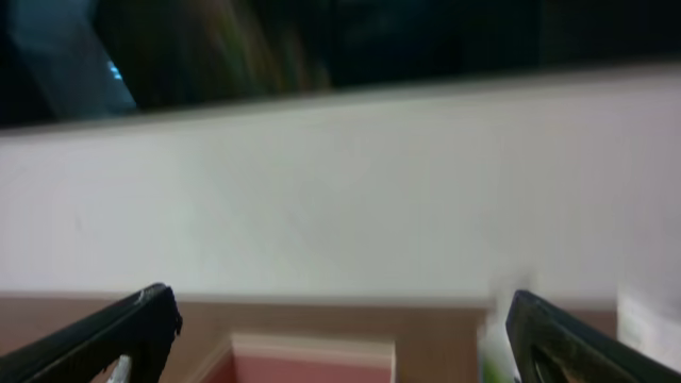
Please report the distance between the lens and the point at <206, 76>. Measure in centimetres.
64.3

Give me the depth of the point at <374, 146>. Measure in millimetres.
574

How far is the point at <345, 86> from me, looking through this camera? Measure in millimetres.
600

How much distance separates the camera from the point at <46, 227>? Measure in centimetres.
77.0

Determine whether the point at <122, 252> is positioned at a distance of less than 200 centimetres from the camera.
Yes.

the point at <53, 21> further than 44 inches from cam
No.

